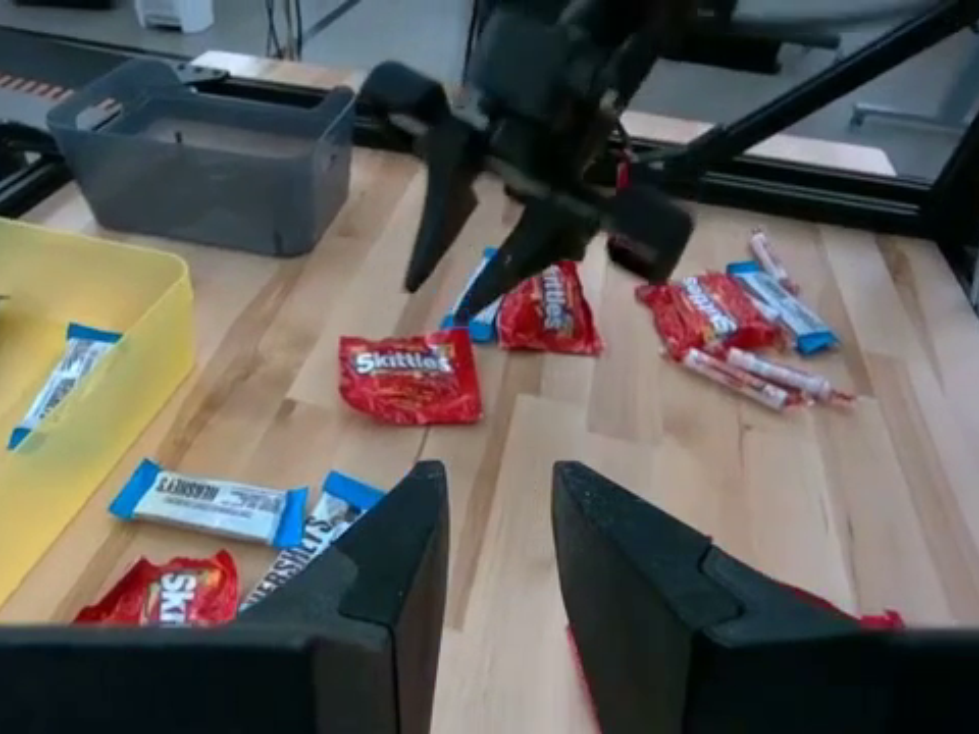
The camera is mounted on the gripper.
- forward distance from the fingertips along the tool axis to the red packet at (406, 374): 27.4 centimeters.
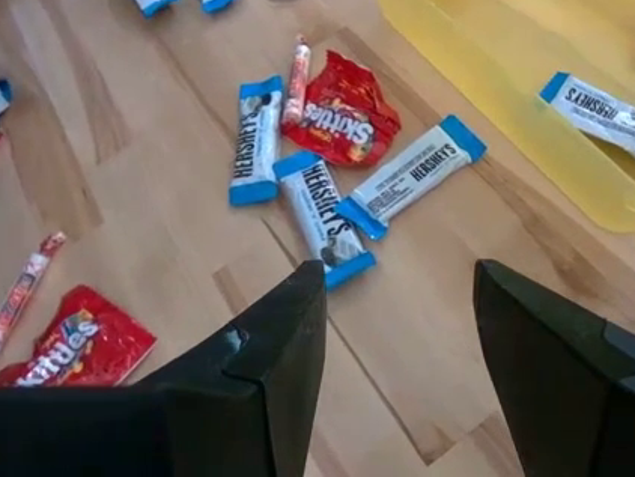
- forward distance from the fingertips along the tool axis to the red packet at (349, 125): 21.8 centimeters.
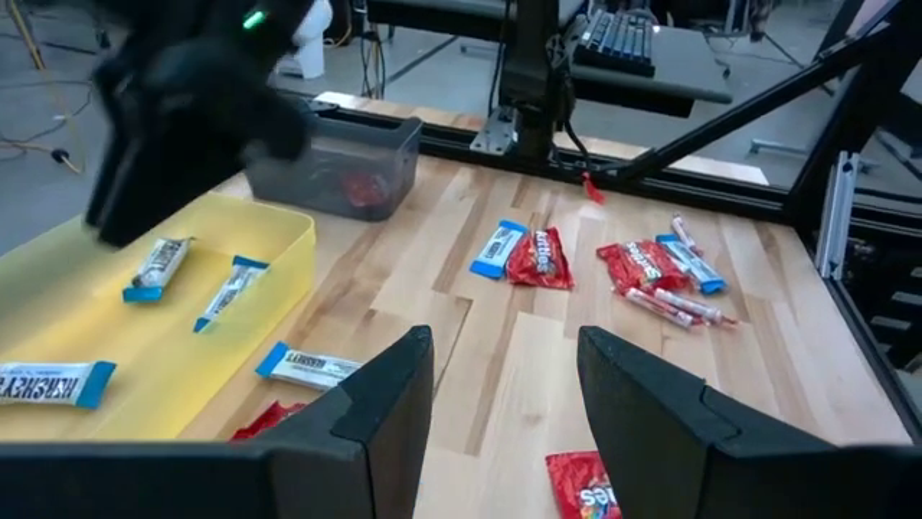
- forward distance from the fingertips along the tool axis to the red packet at (584, 495): 12.9 centimeters.
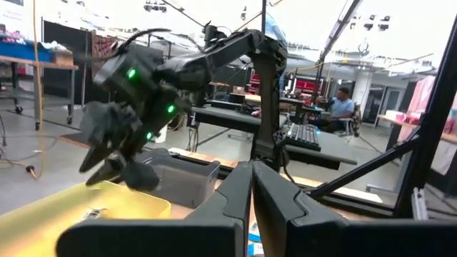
- forward distance from the fingertips along the tool axis to the yellow tray at (33, 225): 20.3 centimeters.
